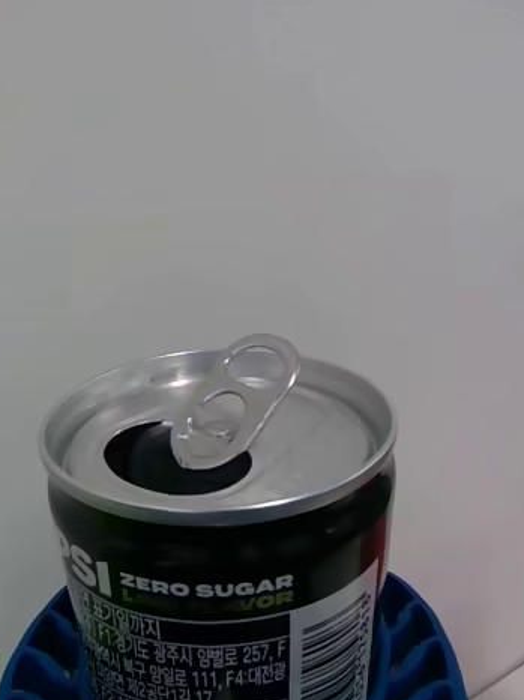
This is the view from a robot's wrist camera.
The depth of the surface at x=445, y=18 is twenty-five centimetres.
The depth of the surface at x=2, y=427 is nineteen centimetres.
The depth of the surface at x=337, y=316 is twenty-six centimetres.
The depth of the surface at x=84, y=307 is twenty centimetres.
